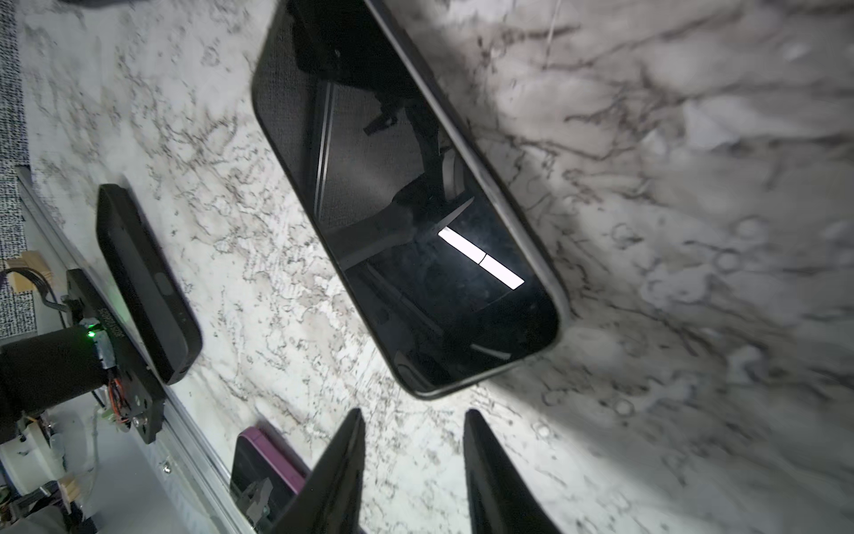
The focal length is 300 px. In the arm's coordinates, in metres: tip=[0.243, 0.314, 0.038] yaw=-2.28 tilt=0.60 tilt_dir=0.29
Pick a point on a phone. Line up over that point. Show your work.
Phone: at (449, 277)
Spot straight below the gripper: (433, 399)
Error right in the image ≈ 0.006 m
Error up in the image ≈ 0.043 m
Image right, in the arm's axes = (cos(yaw), sin(yaw)) = (cos(-2.28), sin(-2.28)) = (-0.651, -0.759)
Image up, in the arm's axes = (-sin(yaw), cos(yaw)) = (0.759, -0.651)
Move = error right × image right + error up × image up = 0.006 × (-0.651, -0.759) + 0.043 × (0.759, -0.651) = (0.029, -0.033) m
Goal = tip + move = (0.243, 0.314) + (0.029, -0.033) = (0.272, 0.281) m
Length of the move = √(0.029² + (-0.033)²) = 0.044 m
Already lined up (within 0.02 m)? 0.044 ≥ 0.02, so no
